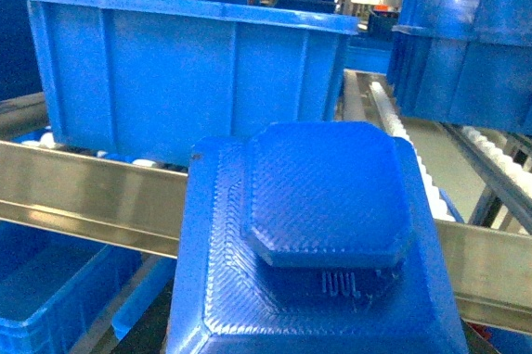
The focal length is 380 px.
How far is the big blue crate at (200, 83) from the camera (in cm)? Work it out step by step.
Real size ≈ 31.6 cm
Edge pixels: (40, 66), (336, 98)
Size in the image = sqrt((336 - 40)^2 + (98 - 66)^2) = 298 px
Distance from the camera = focal length * real size / size in the image = 380 * 31.6 / 298 = 40.3 cm
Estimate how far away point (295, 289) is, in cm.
6.1
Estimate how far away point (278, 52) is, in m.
0.347
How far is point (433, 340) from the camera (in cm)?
5.8
